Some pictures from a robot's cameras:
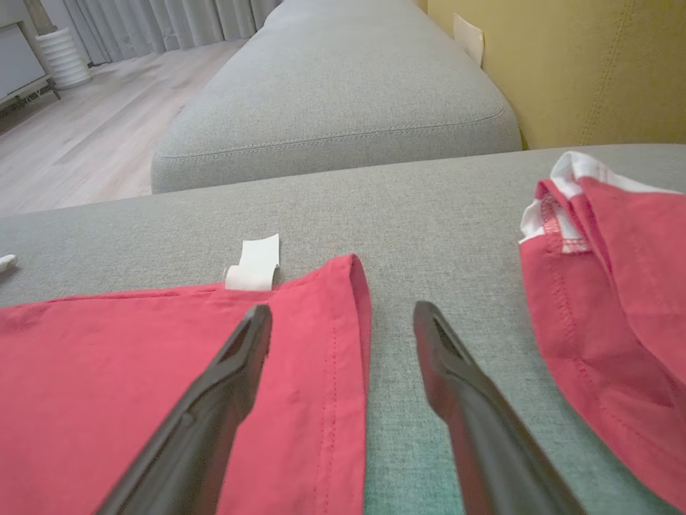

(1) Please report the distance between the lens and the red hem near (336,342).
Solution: 15.9 cm
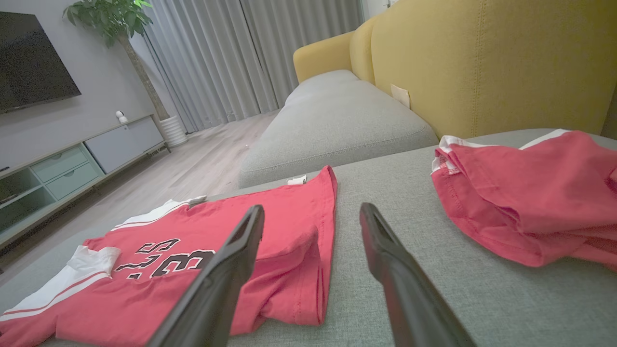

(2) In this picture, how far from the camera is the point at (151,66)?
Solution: 344.6 cm
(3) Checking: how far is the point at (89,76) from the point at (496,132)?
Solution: 359.4 cm
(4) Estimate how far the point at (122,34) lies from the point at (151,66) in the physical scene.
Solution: 76.0 cm
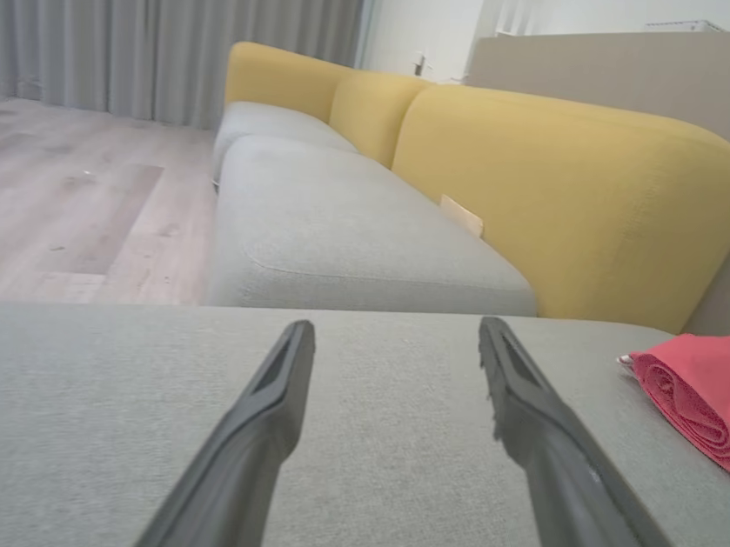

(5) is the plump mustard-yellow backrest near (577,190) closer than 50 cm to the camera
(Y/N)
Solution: N
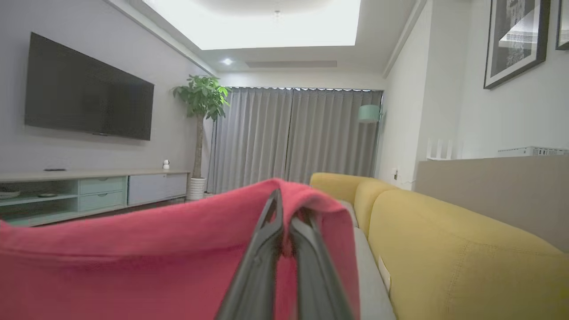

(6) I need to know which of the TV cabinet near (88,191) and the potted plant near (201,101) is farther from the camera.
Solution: the potted plant
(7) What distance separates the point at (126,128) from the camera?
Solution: 248.1 cm
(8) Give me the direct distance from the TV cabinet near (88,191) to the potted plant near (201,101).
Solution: 198.7 cm
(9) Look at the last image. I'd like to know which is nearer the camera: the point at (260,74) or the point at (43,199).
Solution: the point at (43,199)
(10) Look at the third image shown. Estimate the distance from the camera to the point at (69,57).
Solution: 306.2 cm
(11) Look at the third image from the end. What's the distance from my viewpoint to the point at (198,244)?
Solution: 30.1 cm
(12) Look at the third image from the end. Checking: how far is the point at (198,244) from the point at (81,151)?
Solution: 242.1 cm
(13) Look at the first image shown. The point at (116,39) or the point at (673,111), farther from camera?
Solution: the point at (116,39)
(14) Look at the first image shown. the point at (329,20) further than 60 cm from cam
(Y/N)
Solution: Y
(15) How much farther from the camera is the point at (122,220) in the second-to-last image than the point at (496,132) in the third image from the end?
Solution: 101.6 cm
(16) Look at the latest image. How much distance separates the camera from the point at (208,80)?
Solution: 339.7 cm
